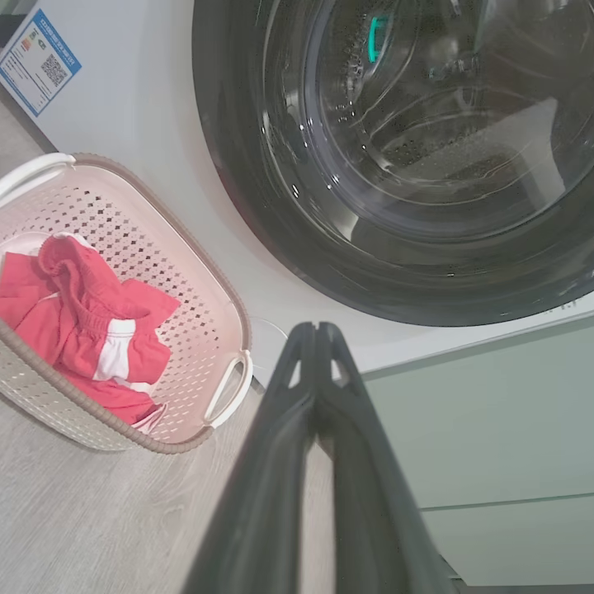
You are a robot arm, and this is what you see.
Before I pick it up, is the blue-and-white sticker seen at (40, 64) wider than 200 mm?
no
